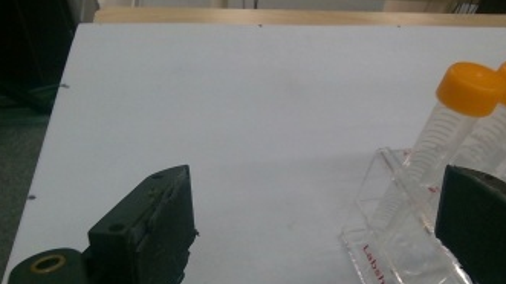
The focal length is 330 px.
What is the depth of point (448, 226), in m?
0.09
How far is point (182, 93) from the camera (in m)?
0.29
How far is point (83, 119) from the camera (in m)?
0.26
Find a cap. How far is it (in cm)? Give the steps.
Position in the image: (471, 89)
Edge pixels: (445, 76), (497, 102)
Span in pixels = √((497 − 445)² + (102 − 76)²) = 58 px
Physical span ≈ 2.0 cm
Distance = focal length × physical span / span in pixels = 330 × 2.0 / 58 = 11.4 cm
